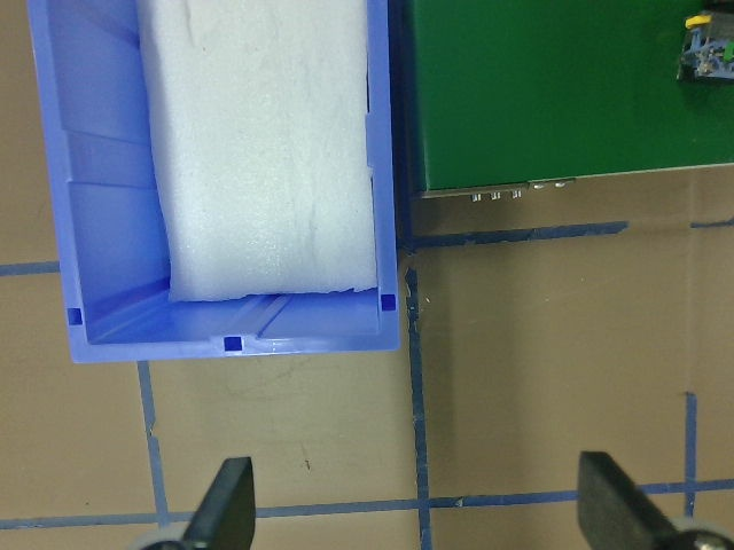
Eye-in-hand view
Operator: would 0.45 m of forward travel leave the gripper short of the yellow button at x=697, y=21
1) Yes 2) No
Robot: 2
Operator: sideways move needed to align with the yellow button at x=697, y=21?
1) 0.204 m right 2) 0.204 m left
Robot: 1
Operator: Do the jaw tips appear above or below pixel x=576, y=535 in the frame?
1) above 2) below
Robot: 1
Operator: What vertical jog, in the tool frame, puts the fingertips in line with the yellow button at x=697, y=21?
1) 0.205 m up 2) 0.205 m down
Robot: 1
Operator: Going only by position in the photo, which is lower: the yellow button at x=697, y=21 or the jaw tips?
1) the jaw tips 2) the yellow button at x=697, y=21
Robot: 1
